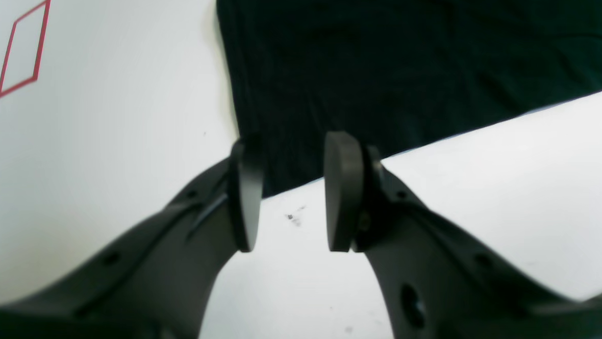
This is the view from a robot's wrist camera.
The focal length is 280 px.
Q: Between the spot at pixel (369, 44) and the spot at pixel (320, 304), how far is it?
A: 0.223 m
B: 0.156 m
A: A
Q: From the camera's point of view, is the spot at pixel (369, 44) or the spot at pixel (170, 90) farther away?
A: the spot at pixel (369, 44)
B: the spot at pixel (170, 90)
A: B
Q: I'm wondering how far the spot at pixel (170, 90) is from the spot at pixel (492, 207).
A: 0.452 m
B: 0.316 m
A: B
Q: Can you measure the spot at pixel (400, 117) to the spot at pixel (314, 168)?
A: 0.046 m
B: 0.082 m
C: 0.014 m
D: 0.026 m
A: B
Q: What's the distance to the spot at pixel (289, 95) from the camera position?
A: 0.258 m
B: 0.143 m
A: A
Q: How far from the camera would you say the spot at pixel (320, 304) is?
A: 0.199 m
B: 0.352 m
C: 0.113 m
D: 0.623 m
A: A
